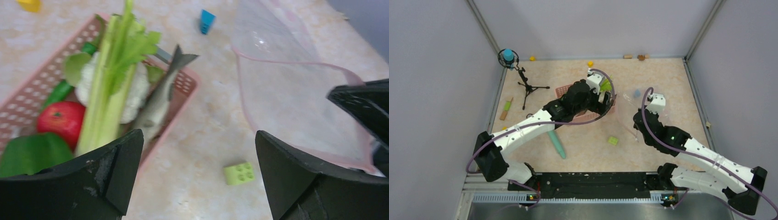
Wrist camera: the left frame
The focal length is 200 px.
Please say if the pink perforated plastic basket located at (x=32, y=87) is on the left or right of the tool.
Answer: Left.
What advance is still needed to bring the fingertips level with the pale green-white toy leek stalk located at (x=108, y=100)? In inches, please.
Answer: Approx. 3.9 inches.
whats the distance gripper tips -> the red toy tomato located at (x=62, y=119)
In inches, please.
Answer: Approx. 9.1 inches.
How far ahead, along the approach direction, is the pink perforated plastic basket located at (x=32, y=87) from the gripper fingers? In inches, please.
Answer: Approx. 5.1 inches.
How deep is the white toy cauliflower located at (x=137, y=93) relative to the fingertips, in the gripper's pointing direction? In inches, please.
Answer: Approx. 5.6 inches.
